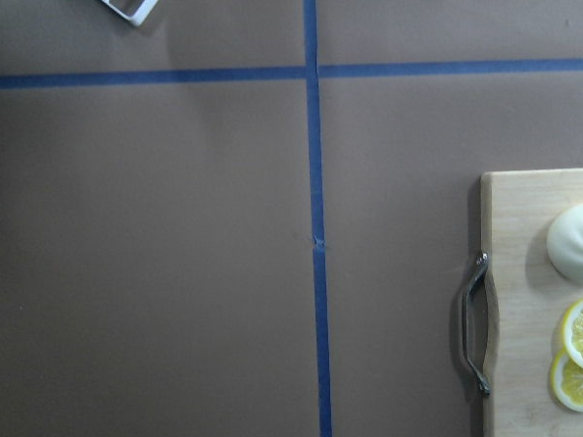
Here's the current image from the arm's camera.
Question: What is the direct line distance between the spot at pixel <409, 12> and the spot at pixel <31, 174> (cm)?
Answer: I'd say 32 centimetres.

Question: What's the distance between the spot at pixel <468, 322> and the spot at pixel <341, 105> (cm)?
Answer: Straight line: 21 centimetres.

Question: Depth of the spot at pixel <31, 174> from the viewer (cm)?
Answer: The spot at pixel <31, 174> sits about 36 centimetres away.

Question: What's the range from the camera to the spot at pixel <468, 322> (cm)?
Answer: I'd estimate 38 centimetres.

